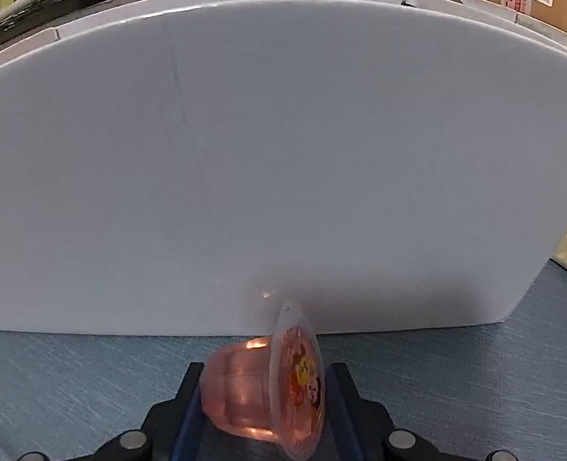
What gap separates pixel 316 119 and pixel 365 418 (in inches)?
2.98

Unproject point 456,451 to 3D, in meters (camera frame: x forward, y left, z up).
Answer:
(0.099, -0.066, -0.078)

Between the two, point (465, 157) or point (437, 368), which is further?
point (437, 368)

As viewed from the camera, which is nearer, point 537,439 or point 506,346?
point 537,439

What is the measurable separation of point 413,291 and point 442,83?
0.246 feet

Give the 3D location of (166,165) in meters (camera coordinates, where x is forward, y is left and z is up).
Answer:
(0.081, 0.028, 0.016)

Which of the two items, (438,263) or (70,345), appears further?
(70,345)

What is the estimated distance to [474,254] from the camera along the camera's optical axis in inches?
4.19

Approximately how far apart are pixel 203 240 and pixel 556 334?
171mm

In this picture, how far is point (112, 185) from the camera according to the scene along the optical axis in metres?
0.084

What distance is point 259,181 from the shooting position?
8.6cm

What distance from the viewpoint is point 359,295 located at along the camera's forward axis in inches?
4.71

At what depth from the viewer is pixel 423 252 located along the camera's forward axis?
106 mm

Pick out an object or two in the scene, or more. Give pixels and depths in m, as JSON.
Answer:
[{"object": "white box", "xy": [214, 163], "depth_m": 0.082}, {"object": "pink jelly cup", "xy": [254, 397], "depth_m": 0.088}]

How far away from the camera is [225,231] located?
97 mm

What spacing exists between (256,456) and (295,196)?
3.43 inches

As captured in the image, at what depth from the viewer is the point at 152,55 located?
6.2 cm

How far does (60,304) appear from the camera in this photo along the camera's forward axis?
0.119m
